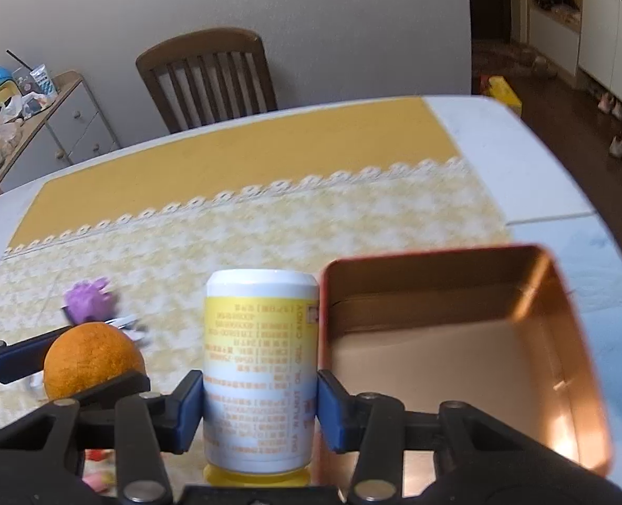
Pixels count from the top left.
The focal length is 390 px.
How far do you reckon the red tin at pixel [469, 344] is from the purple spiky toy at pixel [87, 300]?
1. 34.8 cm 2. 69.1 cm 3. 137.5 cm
1
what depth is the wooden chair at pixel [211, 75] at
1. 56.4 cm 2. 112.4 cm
2
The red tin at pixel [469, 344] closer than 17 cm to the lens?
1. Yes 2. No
2
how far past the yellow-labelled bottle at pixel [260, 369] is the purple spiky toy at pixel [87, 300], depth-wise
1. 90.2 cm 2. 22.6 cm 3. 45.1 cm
2
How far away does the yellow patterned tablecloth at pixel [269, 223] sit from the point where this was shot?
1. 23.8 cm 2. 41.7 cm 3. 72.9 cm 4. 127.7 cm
2
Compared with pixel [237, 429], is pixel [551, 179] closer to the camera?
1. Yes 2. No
2
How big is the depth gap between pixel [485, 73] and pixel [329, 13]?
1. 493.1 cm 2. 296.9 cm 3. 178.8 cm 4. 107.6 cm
4
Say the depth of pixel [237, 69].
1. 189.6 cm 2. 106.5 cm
2
